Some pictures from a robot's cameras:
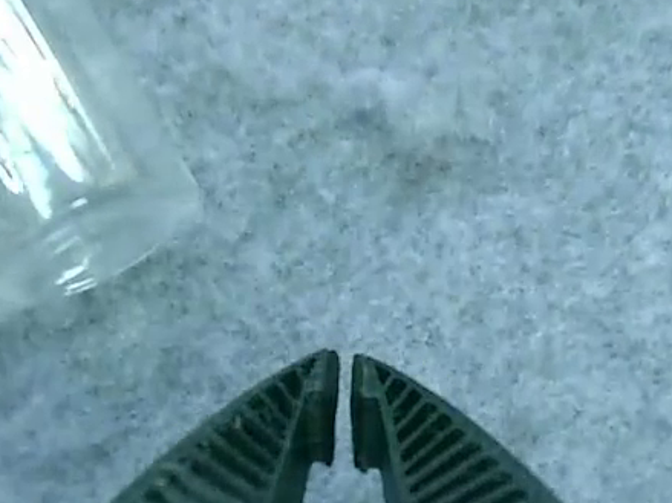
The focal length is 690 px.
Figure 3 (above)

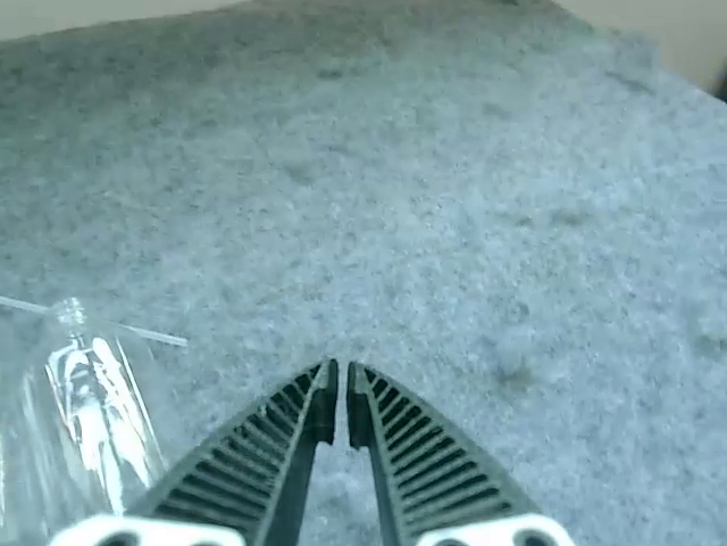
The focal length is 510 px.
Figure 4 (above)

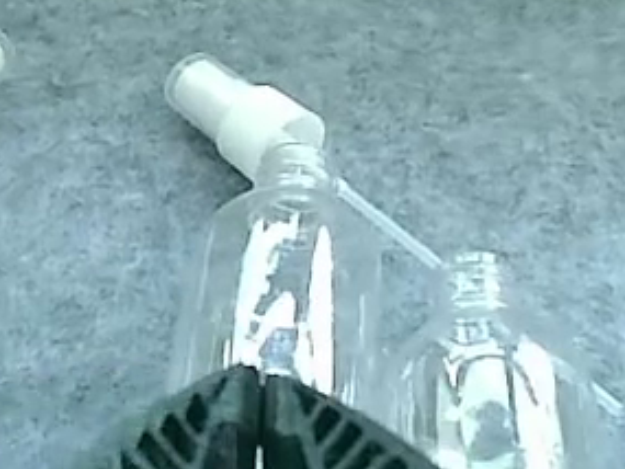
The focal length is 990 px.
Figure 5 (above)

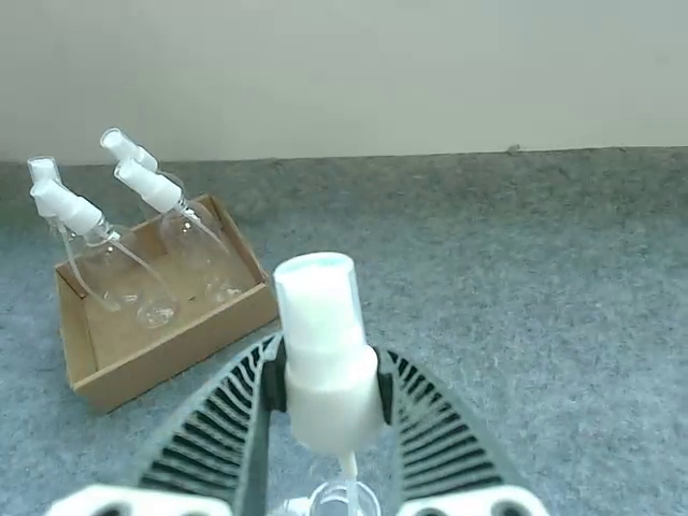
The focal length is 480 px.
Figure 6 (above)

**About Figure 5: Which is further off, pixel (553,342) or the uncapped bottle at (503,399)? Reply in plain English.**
Between pixel (553,342) and the uncapped bottle at (503,399), the object deeper in the scene is pixel (553,342).

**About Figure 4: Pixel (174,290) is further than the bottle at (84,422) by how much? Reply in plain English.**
The camera's distance to pixel (174,290) is greater than its distance to the bottle at (84,422) by 4.4 cm.

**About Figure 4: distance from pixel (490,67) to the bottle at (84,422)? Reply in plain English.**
The direct distance between pixel (490,67) and the bottle at (84,422) works out to 34.9 cm.

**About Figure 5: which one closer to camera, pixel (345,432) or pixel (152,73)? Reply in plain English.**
Measured from the camera, the closer of pixel (345,432) and pixel (152,73) is pixel (345,432).

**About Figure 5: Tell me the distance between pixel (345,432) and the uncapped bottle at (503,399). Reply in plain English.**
The 3D distance between pixel (345,432) and the uncapped bottle at (503,399) comes to 7.3 cm.

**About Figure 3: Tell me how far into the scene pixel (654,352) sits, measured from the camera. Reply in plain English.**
Looking through the camera, pixel (654,352) is about 13.3 cm away.

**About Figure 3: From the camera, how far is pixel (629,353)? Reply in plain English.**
From where the picture was taken, pixel (629,353) is about 13.3 cm away.

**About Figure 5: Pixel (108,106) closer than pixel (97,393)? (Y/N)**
N

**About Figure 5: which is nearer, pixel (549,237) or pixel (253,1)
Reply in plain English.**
Of pixel (549,237) and pixel (253,1), the shallower in depth is pixel (549,237).

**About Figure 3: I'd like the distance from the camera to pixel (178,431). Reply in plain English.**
The distance from the camera to pixel (178,431) comes out to 13.7 cm.

